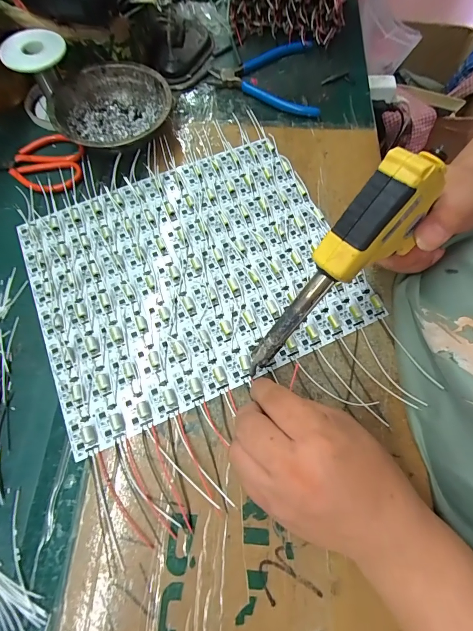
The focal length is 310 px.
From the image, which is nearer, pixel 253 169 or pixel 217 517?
pixel 217 517

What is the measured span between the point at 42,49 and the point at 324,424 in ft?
1.482

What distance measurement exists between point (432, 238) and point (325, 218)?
0.128 m

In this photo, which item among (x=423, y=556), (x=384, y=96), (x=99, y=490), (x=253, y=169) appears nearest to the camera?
(x=423, y=556)

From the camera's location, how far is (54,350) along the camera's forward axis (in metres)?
0.272

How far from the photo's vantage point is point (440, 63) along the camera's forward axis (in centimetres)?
93.2

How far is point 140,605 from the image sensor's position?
0.210 meters

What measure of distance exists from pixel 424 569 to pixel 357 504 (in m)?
0.049

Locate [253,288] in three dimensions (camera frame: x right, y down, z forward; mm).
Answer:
(16, -25, 294)

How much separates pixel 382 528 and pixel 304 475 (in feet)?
0.180

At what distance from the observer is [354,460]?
17.3 cm

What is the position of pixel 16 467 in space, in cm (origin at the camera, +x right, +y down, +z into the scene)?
(-17.2, 11.9, 24.2)

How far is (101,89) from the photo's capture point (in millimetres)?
368

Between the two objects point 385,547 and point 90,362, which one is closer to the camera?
point 385,547

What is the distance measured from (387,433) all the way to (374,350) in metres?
0.069

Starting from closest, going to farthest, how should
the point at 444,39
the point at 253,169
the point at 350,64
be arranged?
the point at 253,169
the point at 350,64
the point at 444,39

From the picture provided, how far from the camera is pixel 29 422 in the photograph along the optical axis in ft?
0.837

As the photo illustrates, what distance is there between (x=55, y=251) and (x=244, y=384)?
0.748 feet

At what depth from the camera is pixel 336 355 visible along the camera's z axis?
0.274 meters

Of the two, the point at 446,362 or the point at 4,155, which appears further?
the point at 4,155

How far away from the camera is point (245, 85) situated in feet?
1.270

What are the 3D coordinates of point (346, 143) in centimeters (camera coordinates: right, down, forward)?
(12.9, -20.0, 36.2)

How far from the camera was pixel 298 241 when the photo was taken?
12.30 inches
